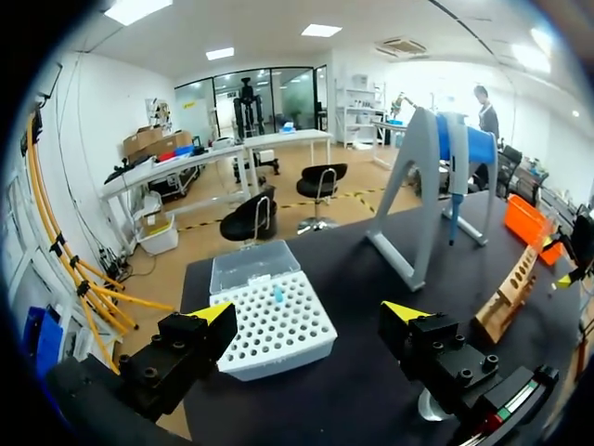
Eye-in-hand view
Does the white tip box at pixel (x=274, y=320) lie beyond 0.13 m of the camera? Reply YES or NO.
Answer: YES
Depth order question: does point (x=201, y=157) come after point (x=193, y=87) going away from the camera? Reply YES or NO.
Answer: NO
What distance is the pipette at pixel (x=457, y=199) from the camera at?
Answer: 0.23 m
